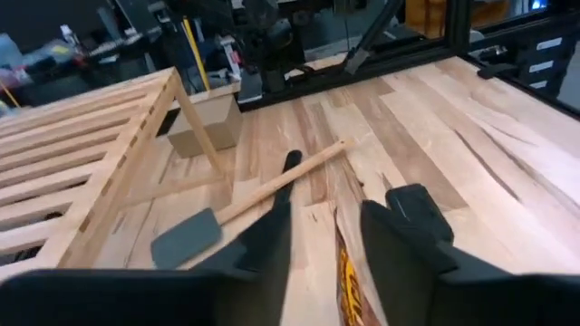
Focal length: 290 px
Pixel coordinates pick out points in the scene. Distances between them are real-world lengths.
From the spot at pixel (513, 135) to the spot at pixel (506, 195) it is 10.9 cm.
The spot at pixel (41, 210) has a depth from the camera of 16.7 cm.
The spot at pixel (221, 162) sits 46.8 cm from the camera.
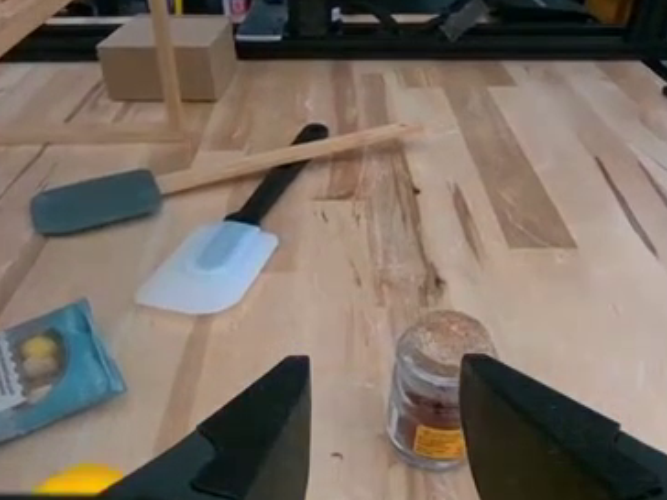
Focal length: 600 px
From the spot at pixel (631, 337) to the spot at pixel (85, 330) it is 27.5 cm.
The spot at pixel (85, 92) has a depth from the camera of 57.6 cm.
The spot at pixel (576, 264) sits 36.0 cm from the camera.
